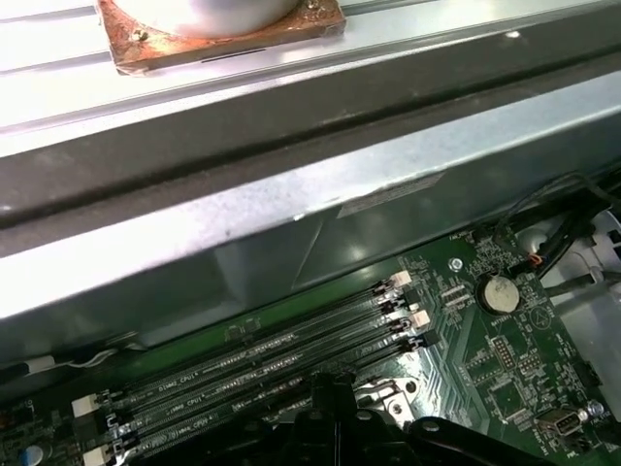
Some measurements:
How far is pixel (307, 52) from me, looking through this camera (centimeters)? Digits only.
26.7
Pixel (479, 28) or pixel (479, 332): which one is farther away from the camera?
pixel (479, 28)
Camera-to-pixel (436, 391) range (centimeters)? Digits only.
19.2
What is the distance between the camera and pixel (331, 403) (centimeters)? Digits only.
12.0
